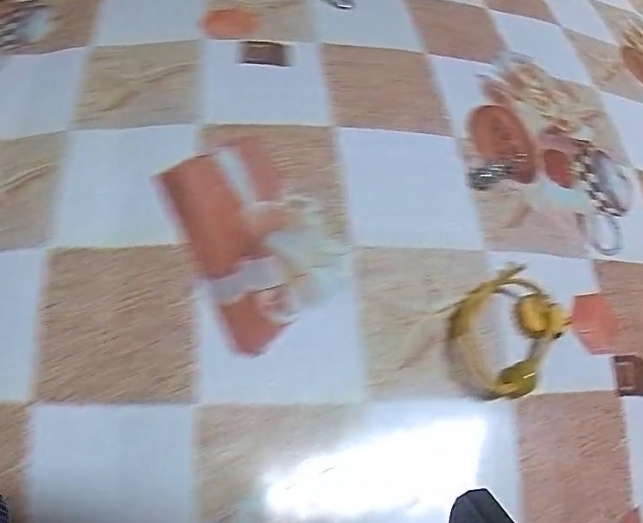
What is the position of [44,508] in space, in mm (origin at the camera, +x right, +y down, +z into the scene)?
(-98, 88, 157)

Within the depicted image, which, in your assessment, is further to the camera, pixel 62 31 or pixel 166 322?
pixel 62 31

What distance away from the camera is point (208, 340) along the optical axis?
0.651 ft

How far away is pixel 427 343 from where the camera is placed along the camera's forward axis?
21.4 centimetres

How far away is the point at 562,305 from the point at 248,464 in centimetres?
16.1

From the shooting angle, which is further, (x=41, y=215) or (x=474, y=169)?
(x=474, y=169)

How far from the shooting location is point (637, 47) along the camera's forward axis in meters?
0.374

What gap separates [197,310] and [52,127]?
0.407 feet

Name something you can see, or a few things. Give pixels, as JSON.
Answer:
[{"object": "yellow bracelet", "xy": [503, 335]}]

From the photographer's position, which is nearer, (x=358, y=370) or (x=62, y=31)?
(x=358, y=370)

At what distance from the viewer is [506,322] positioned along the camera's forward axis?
0.739 feet

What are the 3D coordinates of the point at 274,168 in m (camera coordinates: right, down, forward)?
(-0.021, -0.043, 0.241)

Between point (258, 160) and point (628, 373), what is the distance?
20.4 centimetres

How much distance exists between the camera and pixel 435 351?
0.213 m

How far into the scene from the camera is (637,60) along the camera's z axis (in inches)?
14.23

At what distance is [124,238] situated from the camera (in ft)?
0.697

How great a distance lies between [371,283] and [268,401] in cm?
6.6

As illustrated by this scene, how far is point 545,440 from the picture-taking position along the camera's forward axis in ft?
0.669
